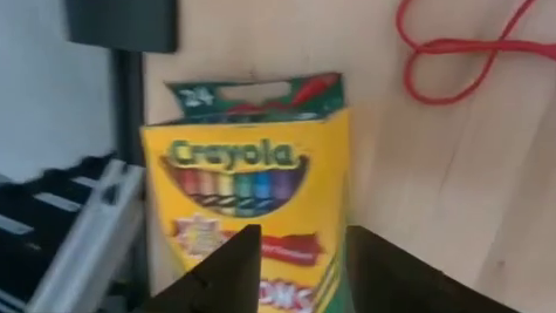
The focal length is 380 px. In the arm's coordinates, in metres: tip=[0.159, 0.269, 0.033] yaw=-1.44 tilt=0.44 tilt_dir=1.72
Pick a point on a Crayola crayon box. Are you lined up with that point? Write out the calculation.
Crayola crayon box: at (295, 217)
Spot straight below the gripper: (333, 207)
Gap right in the image ≈ -0.013 m
Gap up in the image ≈ -0.004 m
Image right, in the arm's axes = (cos(yaw), sin(yaw)) = (cos(-1.44), sin(-1.44)) = (0.130, -0.991)
Image up, in the arm's axes = (-sin(yaw), cos(yaw)) = (0.991, 0.130)
Move = gap right × image right + gap up × image up = -0.013 × (0.130, -0.991) + (-0.004) × (0.991, 0.130) = (-0.006, 0.012) m
New position = tip + move = (0.159, 0.269) + (-0.006, 0.012) = (0.153, 0.281) m
Length of the move = √((-0.006)² + 0.012²) = 0.013 m
Lined up (within 0.02 m)? 0.013 < 0.02, so yes
